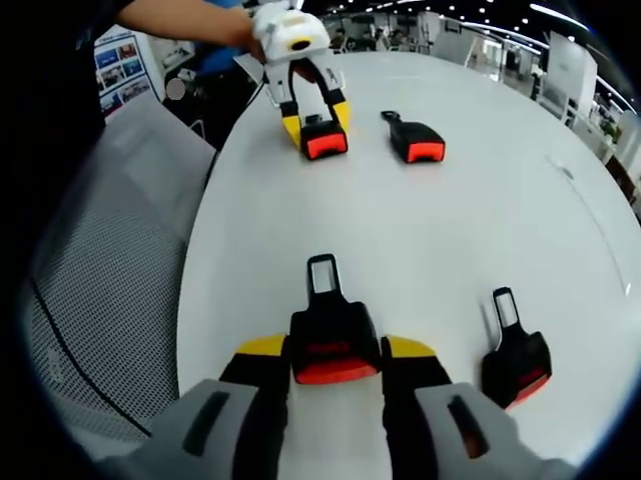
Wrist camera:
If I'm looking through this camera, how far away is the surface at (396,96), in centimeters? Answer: About 34.8 cm.
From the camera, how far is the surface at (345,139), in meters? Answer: Looks like 0.222 m.
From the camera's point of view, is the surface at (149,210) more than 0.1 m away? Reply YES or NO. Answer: YES
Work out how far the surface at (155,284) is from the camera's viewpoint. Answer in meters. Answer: Approximately 0.158 m.
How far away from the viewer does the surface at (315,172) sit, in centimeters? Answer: Somewhere near 22.6 cm.
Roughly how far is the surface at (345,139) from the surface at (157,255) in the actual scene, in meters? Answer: Close to 0.250 m.
